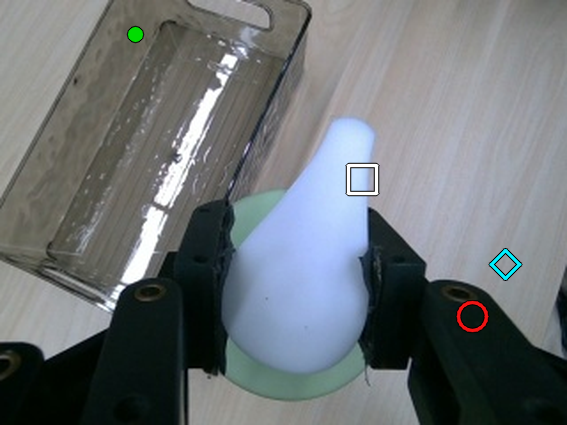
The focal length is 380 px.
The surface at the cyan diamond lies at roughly 0.324 meters from the camera.
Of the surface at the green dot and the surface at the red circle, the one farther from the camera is the surface at the green dot.
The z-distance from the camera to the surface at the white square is 0.104 meters.
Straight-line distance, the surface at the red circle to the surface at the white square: 0.046 meters.
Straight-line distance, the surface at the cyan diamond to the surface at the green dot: 0.369 meters.
